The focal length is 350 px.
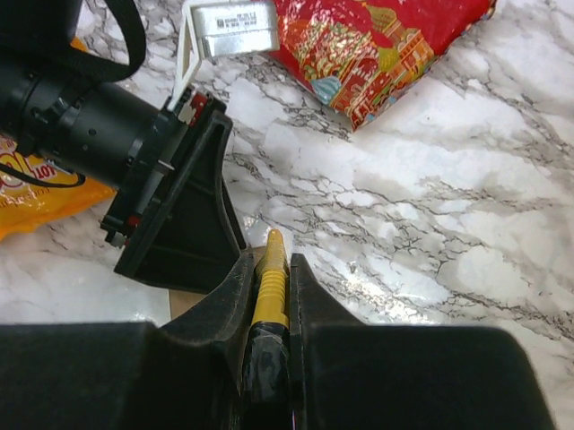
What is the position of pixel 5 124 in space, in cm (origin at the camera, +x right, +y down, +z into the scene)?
(-14.3, -4.7, 17.5)

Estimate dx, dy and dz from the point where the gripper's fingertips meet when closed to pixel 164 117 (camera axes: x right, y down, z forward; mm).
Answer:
(-57, -69, 27)

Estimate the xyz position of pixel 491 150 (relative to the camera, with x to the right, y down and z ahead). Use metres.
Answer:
(0.190, -0.063, 0.328)

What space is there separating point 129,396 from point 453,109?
0.369m

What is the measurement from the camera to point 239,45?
0.179 meters

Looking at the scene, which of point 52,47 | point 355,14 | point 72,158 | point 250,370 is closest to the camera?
point 250,370

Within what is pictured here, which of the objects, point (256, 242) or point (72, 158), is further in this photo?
point (256, 242)

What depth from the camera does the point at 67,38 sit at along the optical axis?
169 millimetres

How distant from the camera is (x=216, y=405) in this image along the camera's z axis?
0.062 meters

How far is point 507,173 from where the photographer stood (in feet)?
1.064

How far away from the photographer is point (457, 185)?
322 millimetres

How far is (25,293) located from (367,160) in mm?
327

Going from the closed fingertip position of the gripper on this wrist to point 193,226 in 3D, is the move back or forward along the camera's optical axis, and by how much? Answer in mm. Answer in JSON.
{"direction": "forward", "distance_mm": 45}

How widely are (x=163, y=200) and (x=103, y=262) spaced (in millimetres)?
177

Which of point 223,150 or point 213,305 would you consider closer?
point 213,305

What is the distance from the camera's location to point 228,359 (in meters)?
0.065

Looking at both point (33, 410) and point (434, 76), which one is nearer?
point (33, 410)

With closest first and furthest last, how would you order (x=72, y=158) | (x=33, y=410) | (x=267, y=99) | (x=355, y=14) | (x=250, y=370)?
(x=33, y=410), (x=250, y=370), (x=72, y=158), (x=355, y=14), (x=267, y=99)

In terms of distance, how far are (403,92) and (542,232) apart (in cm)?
17.8

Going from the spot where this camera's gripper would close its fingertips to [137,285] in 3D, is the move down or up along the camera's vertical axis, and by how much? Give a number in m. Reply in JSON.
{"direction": "down", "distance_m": 0.040}

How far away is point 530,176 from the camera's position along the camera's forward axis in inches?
12.73

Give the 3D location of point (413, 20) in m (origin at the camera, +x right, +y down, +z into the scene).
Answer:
(0.107, -0.170, 0.302)

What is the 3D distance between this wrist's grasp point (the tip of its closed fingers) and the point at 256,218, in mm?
171

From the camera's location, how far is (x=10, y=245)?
31.4 centimetres

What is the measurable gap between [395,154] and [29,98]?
0.905 feet

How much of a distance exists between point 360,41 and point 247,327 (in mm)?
279

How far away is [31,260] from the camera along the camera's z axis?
1.020 feet
